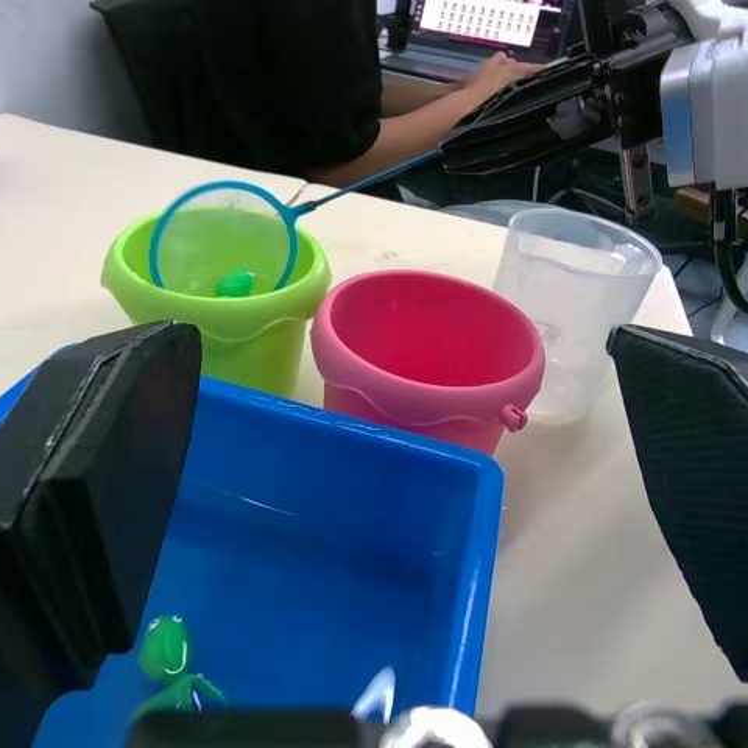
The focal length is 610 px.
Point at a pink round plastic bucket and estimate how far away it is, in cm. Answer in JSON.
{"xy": [421, 351], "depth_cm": 34.6}
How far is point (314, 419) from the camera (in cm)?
24.1
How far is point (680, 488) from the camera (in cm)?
8.0
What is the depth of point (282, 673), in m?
0.22
